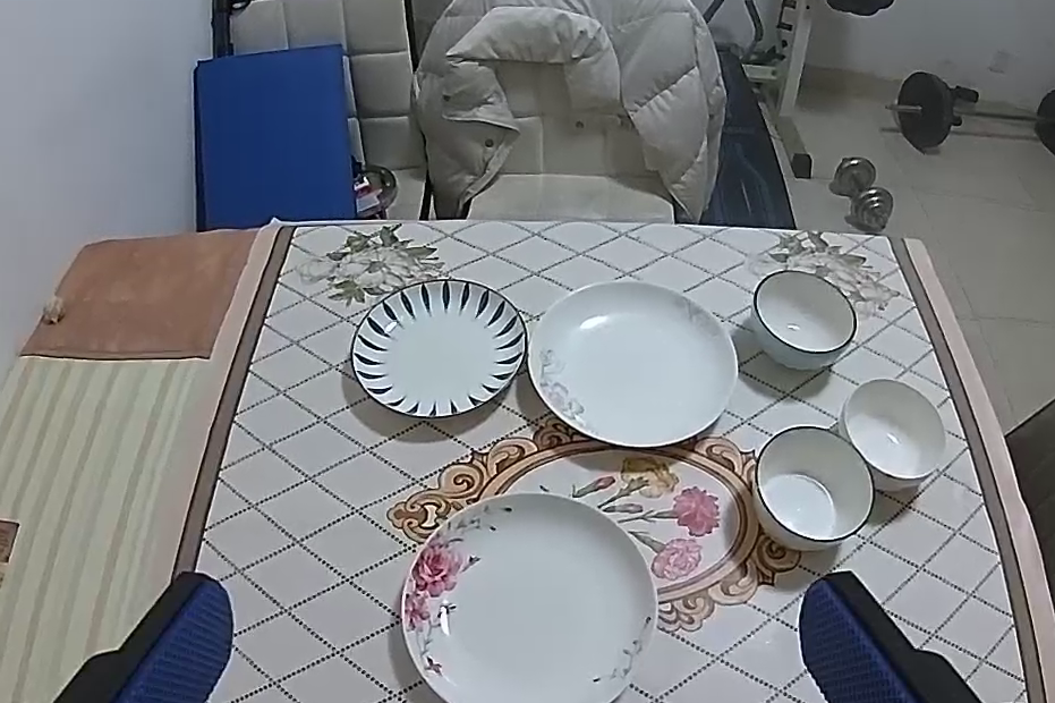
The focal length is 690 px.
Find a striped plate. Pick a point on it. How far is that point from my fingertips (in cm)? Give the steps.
Where the fingertips would meet: pixel (507, 556), depth: about 13.1 cm
Striped plate: pixel (441, 346), depth: about 66.6 cm
Ahead = object depth - fingertip depth = 66.6 - 13.1 = 53.5 cm
Right of the fingertips: about -6.5 cm
Down from the fingertips: about -6.3 cm
Straight-line distance = sqrt(ahead^2 + right^2 + down^2) = sqrt(53.5^2 + (-6.5)^2 + (-6.3)^2) = 54.3 cm
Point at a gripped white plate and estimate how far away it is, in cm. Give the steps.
Pixel: (529, 602)
Edge pixels: (416, 558), (637, 662)
Apparent size = sqrt((637 - 416)^2 + (662 - 558)^2) = 244 px
True size: about 18.5 cm
Depth = focal length * true size / apparent size = 690 * 18.5 / 244 = 52.3 cm
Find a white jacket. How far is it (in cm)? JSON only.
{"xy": [630, 39], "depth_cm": 106.1}
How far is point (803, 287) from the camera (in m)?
0.688
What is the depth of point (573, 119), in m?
1.183
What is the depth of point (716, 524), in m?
0.542
